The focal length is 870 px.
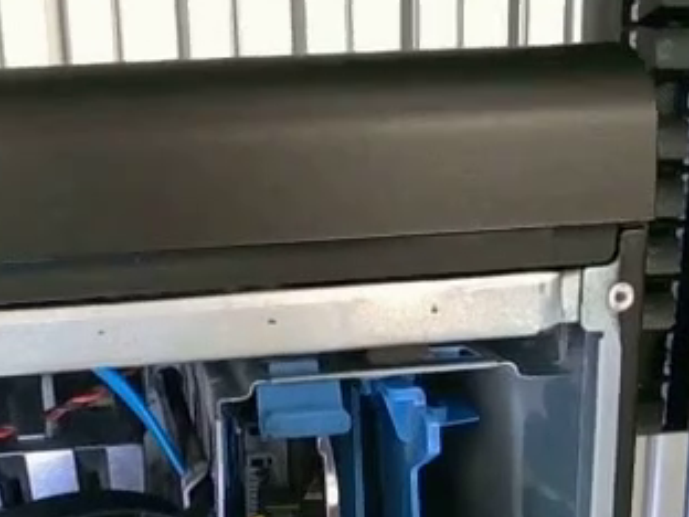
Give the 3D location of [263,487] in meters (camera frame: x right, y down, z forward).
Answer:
(-0.016, 0.045, 0.168)

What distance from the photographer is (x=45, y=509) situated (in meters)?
0.205

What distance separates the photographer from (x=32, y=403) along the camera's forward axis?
19.5 centimetres

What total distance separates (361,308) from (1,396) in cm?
9.9

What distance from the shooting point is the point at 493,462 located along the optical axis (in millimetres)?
213

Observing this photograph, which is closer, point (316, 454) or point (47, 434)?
point (316, 454)

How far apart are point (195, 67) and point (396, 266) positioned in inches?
1.84

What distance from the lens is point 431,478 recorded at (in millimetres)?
242

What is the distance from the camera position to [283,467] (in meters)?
0.169

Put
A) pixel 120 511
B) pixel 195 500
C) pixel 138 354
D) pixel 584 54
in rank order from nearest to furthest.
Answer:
pixel 138 354 < pixel 584 54 < pixel 195 500 < pixel 120 511

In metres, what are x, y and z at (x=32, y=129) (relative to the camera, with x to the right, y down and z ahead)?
(-0.049, -0.020, 0.134)

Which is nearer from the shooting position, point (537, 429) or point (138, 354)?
point (138, 354)

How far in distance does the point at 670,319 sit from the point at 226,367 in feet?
0.650

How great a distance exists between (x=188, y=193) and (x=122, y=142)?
0.013 m

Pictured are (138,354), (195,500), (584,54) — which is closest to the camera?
(138,354)

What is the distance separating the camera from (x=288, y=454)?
168 mm

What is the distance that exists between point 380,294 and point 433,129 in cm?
2.8

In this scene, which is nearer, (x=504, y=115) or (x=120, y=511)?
(x=504, y=115)

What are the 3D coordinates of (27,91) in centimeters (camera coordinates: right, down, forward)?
(-5.0, -2.7, 13.6)

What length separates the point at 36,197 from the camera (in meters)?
0.133

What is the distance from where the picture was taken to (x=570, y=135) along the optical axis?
154 mm

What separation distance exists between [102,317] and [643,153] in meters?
0.095

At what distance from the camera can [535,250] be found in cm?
15.5
